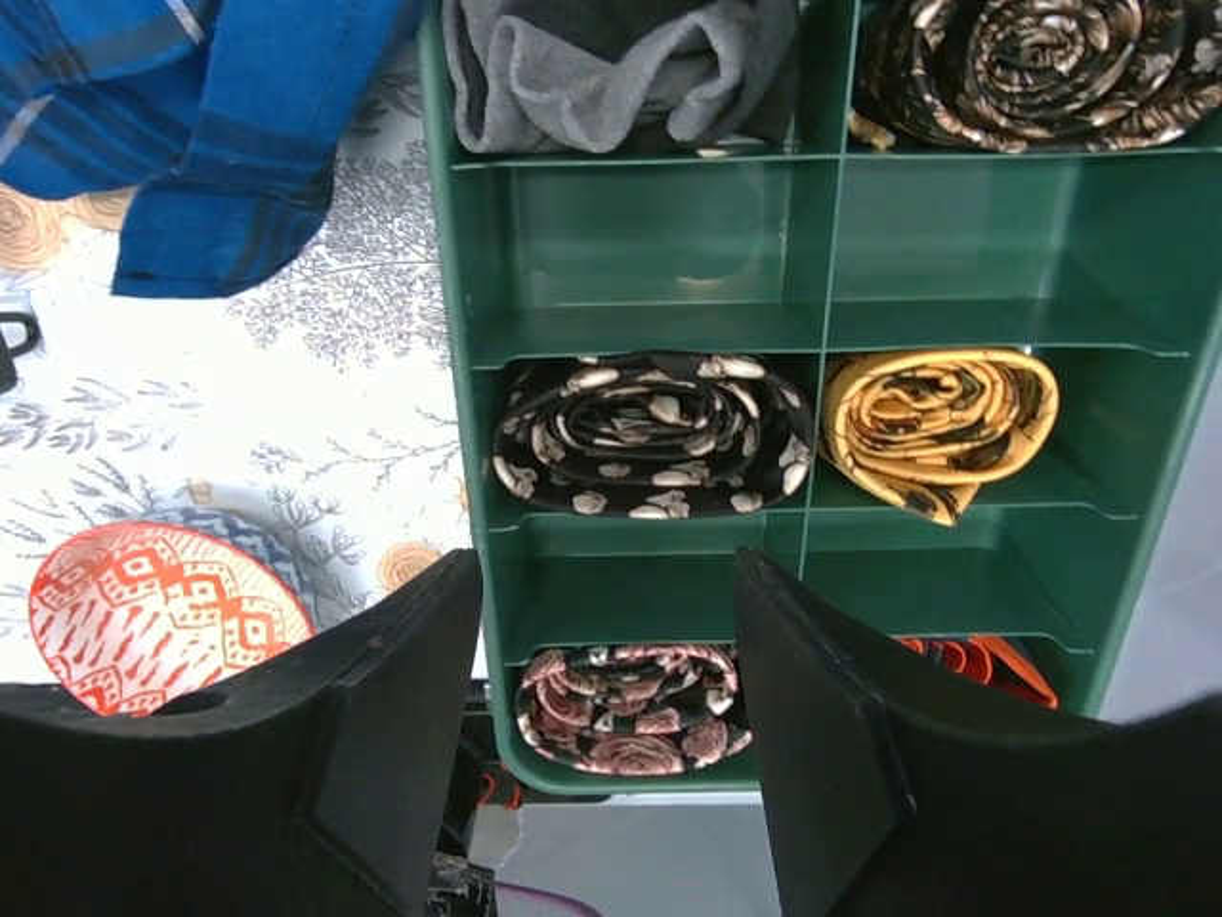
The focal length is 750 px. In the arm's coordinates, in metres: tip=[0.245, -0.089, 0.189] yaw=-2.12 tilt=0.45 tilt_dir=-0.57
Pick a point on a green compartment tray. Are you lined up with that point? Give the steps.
Green compartment tray: pixel (812, 249)
Where the gripper would land: (606, 387)
Offset right in the image ≈ 0.070 m
Offset up in the image ≈ 0.043 m
Image right, in the arm's axes = (cos(yaw), sin(yaw)) = (cos(-2.12), sin(-2.12)) = (-0.522, -0.853)
Image up, in the arm's axes = (-sin(yaw), cos(yaw)) = (0.853, -0.522)
Move = offset right × image right + offset up × image up = 0.070 × (-0.522, -0.853) + 0.043 × (0.853, -0.522) = (0.000, -0.082) m
Target = tip + move = (0.245, -0.089) + (0.000, -0.082) = (0.245, -0.171) m
Distance to move = √(0.000² + (-0.082)²) = 0.082 m
Lined up (within 0.02 m)? 0.082 ≥ 0.02, so no
